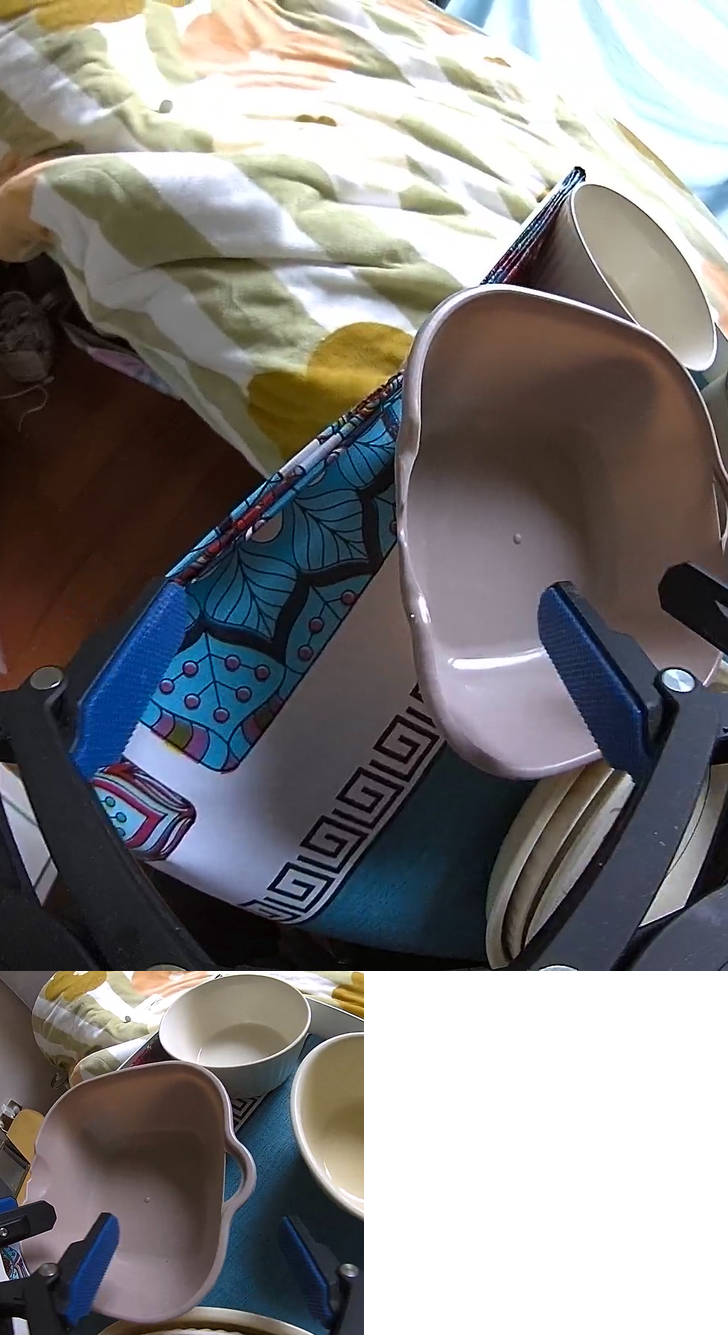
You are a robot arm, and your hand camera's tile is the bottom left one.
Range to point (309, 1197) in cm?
14.4
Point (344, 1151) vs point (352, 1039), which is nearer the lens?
point (352, 1039)
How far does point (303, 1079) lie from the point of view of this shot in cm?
11.5
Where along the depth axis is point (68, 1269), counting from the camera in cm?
7.7
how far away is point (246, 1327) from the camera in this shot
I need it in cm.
10.0
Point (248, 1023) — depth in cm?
20.2
